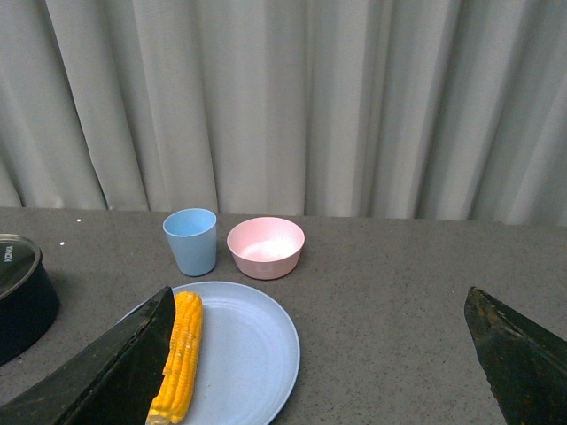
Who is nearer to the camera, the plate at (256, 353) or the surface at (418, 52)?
the plate at (256, 353)
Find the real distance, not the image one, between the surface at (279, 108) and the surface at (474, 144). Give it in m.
0.345 m
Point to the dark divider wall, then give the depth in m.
This image doesn't seem to have a dark divider wall in it.
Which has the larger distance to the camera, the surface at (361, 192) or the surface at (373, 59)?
the surface at (361, 192)
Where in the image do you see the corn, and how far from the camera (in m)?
(181, 353), 0.363 m
